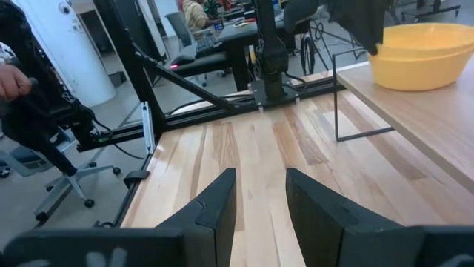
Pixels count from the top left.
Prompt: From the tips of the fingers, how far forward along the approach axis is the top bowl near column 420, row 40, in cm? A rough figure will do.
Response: About 26 centimeters, forward only.

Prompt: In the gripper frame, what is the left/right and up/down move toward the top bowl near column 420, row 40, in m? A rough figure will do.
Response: It's 0.24 meters right and 0.06 meters up.

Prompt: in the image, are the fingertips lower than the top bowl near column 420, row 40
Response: Yes.

